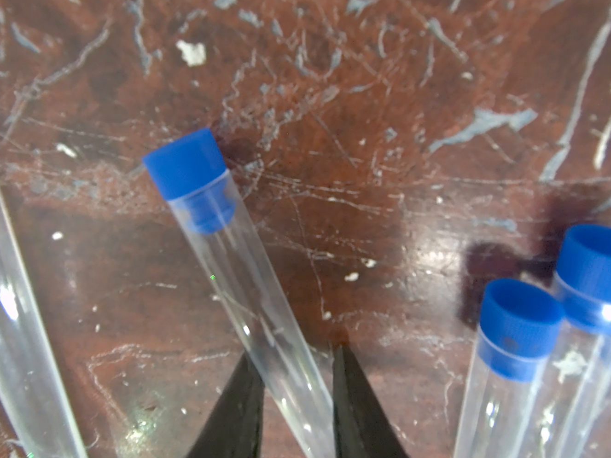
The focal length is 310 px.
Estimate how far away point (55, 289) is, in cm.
9.6
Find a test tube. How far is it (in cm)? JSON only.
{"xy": [220, 224], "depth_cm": 7.7}
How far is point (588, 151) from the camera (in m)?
0.068
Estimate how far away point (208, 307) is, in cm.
9.3
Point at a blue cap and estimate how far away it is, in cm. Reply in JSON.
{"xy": [520, 314], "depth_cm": 7.0}
